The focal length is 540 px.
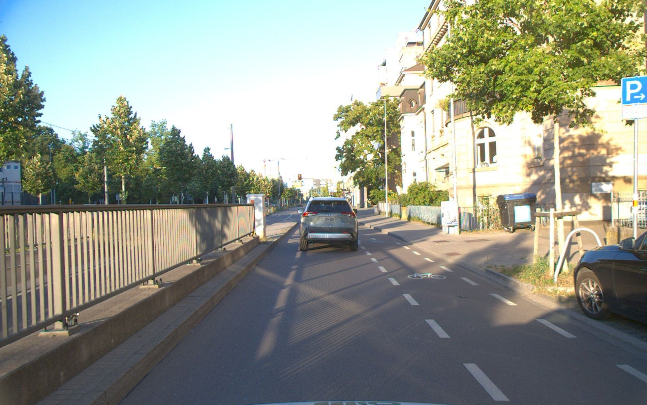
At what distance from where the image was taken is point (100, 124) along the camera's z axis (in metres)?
25.9

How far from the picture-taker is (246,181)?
65770mm

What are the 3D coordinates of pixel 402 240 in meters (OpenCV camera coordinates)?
(3.10, 1.67, 22.95)

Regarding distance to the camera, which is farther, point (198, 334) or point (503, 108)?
point (503, 108)

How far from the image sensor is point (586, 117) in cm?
1059

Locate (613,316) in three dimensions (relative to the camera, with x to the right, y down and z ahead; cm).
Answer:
(363, 143, 693)

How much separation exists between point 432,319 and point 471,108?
16.0 ft

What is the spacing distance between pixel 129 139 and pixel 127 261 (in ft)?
69.3

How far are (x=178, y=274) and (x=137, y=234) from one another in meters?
2.19

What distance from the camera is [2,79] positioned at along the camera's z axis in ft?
51.1

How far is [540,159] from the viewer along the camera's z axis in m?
24.2

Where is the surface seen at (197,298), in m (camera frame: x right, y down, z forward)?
(-1.92, 1.38, 7.97)

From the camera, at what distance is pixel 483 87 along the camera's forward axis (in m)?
10.1

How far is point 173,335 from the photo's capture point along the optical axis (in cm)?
581

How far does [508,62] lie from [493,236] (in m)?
12.1

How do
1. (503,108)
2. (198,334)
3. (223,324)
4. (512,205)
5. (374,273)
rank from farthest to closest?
(512,205)
(374,273)
(503,108)
(223,324)
(198,334)

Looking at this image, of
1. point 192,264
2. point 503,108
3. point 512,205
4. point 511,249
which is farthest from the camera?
point 512,205

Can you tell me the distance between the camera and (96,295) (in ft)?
17.0

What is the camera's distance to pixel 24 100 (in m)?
15.8

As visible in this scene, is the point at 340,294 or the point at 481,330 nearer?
the point at 481,330

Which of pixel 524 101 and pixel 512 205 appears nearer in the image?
pixel 524 101

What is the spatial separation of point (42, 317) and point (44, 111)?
1444cm

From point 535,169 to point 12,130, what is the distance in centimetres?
2048
